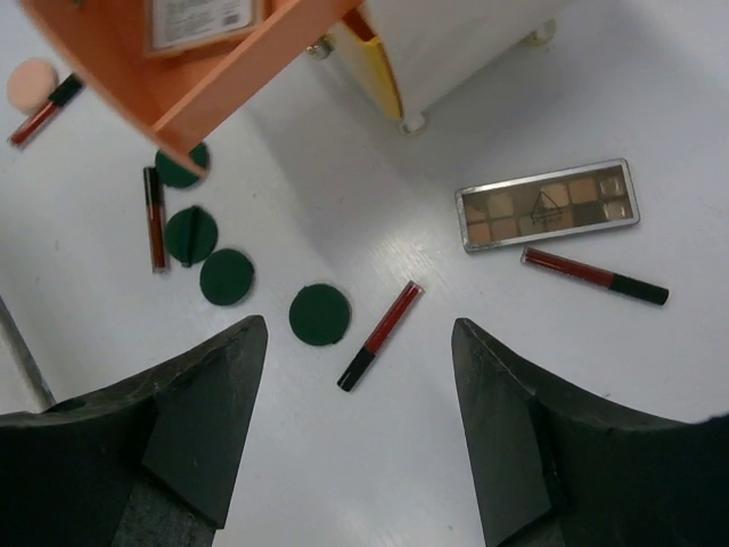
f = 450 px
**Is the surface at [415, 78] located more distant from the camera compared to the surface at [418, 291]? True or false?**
false

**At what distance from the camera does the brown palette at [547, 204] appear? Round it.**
~35cm

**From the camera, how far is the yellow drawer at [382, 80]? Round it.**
~24cm

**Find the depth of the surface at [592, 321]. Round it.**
~33cm

